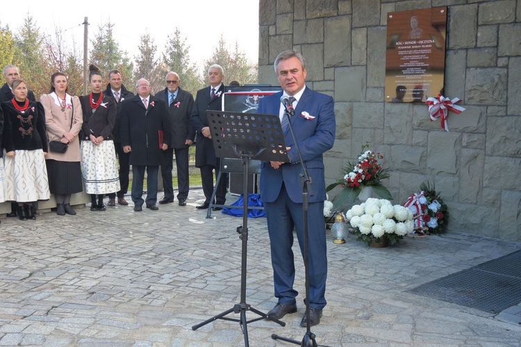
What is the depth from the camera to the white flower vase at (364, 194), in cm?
725.0
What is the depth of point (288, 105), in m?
3.688
